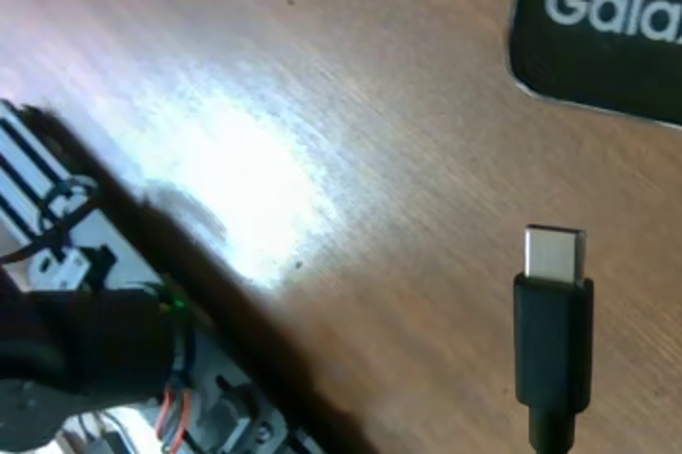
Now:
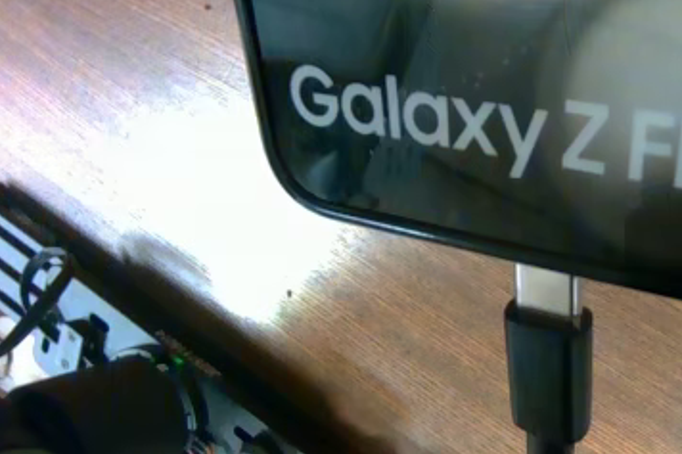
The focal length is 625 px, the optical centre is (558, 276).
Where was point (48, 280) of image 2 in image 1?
[69, 207]
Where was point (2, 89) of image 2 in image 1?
[71, 27]
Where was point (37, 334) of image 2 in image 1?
[43, 253]
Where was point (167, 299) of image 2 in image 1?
[176, 248]
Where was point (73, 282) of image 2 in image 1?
[95, 212]
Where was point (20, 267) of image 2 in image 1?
[41, 190]
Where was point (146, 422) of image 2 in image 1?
[139, 351]
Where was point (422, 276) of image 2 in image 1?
[427, 273]
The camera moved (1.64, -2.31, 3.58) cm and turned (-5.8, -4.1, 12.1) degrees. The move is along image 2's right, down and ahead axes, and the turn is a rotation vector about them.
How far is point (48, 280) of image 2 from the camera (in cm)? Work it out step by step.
Match in image 1: (69, 207)
Lens distortion: small
Corrected for the turn = (69, 207) rotated by (5.8, 4.1, -12.1) degrees = (124, 244)
Disparity in x = 124 - 48 = 76 px
Pixels from centre = 124 - 558 = -434 px
Depth = (focal length * move right - pixels from centre * move ahead) / disparity = (625 * 1.64 - (-434) * 3.58) / 76 = (1025 - (-1553.72)) / 76 = 2578.72 / 76 = 33.9 cm
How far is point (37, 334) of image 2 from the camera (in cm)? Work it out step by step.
Match in image 1: (43, 253)
Lens distortion: too large to triangulate
Estimated depth ≈ 35.7 cm
